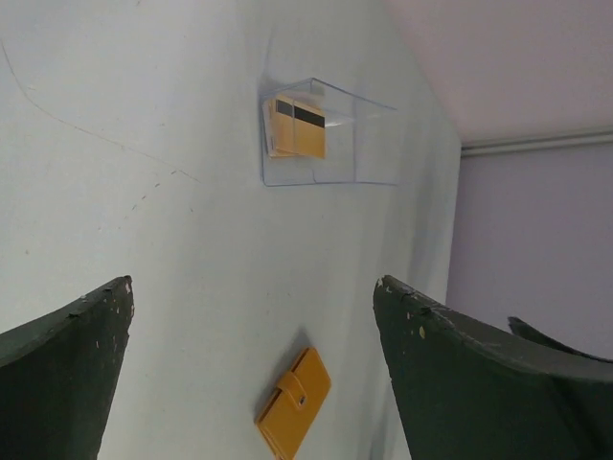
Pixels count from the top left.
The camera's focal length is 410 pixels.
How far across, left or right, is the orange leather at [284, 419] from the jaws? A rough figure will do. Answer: 3 centimetres to the right
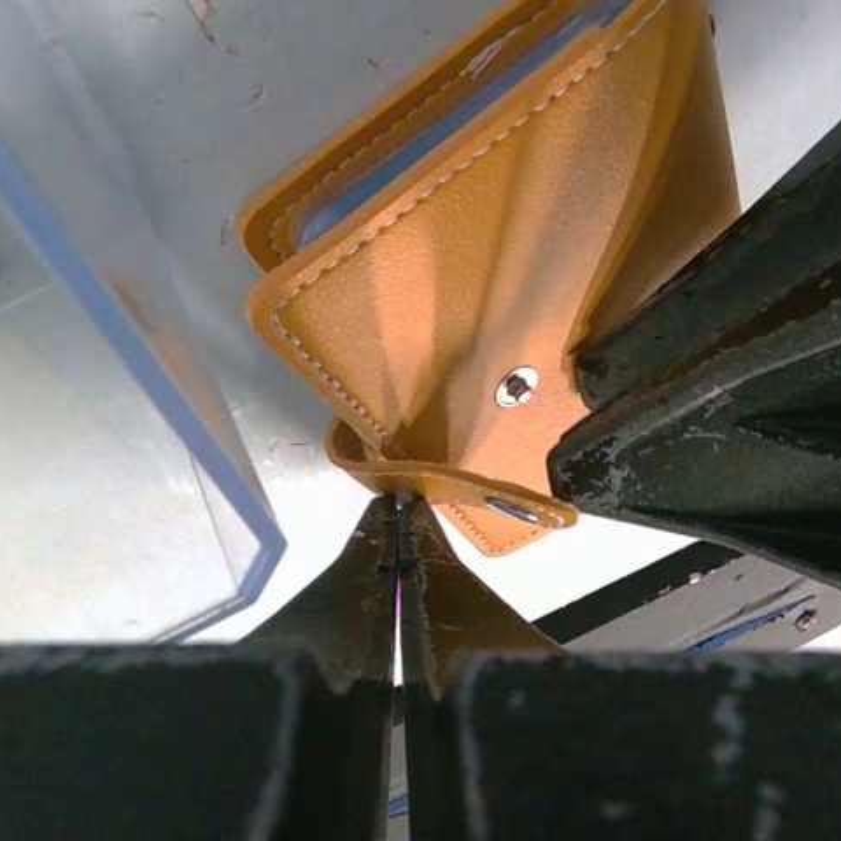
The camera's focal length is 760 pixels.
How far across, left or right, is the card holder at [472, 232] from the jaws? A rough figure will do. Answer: 1 centimetre to the right
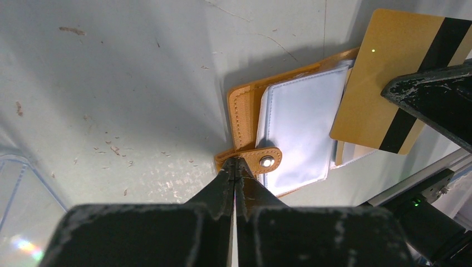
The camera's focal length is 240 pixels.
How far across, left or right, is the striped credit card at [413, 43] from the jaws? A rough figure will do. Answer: 10 centimetres to the right
